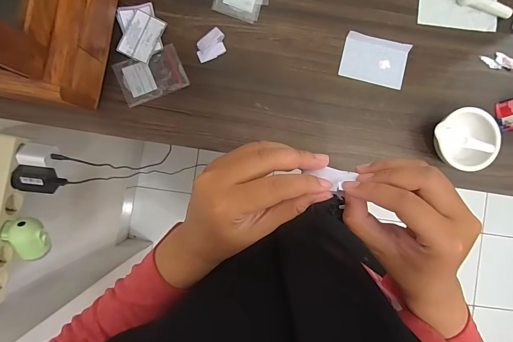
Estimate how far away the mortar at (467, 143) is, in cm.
51.1
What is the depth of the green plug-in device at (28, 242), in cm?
54.5
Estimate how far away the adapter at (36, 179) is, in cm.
54.4
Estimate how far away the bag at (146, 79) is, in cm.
49.8
